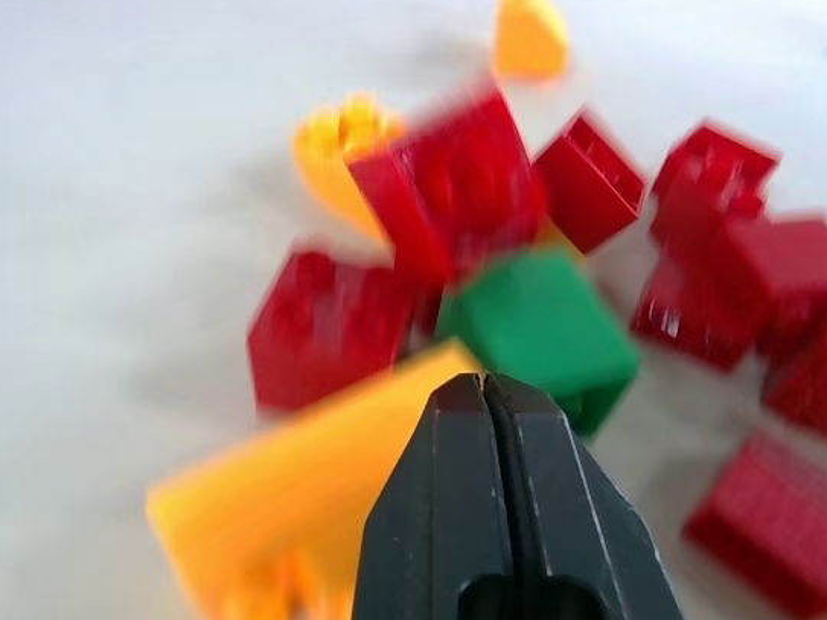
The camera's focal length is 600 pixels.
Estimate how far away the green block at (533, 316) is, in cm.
13.8
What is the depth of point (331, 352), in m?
0.13
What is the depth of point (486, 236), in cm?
14.1
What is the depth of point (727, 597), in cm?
12.8
